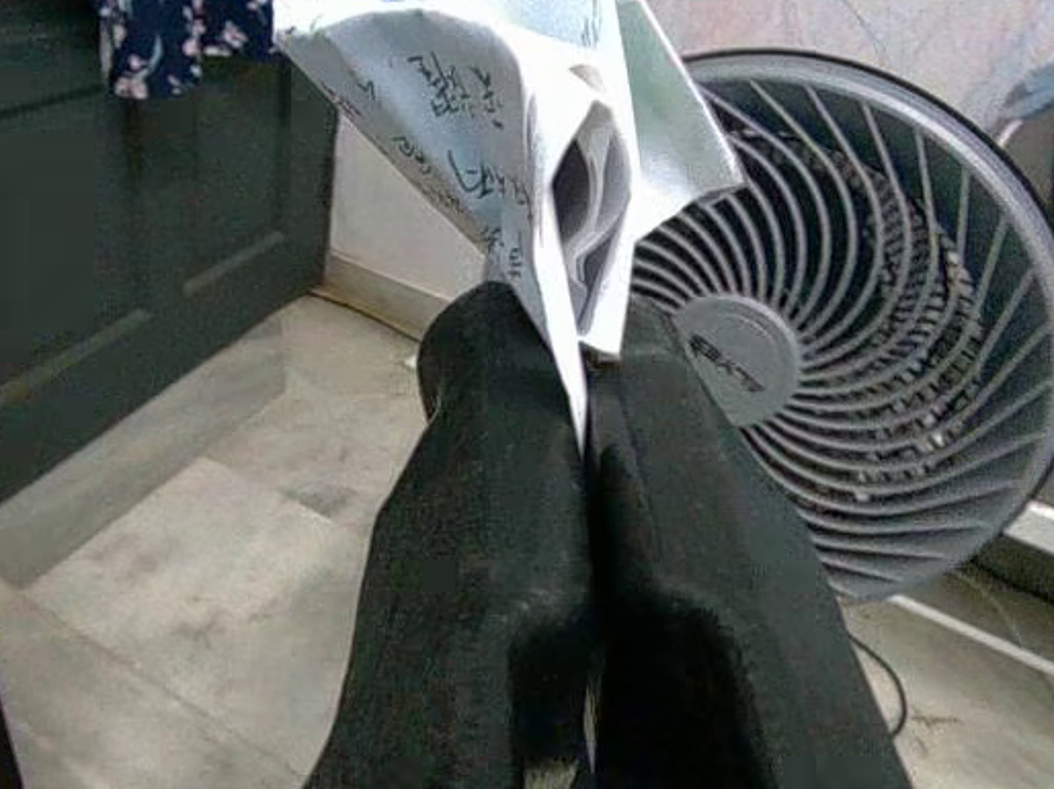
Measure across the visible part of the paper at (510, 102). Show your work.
Real size ≈ 3.6 cm
Endpoints: (410, 179), (643, 1)
Apparent size = √((643 - 410)² + (179 - 1)²) = 293 px
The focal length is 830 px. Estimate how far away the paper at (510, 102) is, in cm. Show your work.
Distance from the camera = focal length × real size / apparent size = 830 × 3.6 / 293 = 10.2 cm
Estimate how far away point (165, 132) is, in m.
1.007
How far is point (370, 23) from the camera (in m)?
0.096
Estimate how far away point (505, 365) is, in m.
0.071
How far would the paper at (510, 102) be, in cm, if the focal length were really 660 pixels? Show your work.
Distance from the camera = focal length × real size / apparent size = 660 × 3.6 / 293 = 8.1 cm
